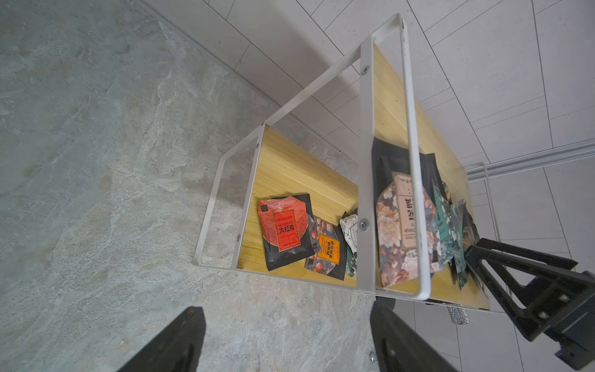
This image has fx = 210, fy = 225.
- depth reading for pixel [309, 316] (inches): 19.6
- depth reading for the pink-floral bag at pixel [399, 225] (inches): 5.3
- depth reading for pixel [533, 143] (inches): 22.3
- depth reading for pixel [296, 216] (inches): 11.8
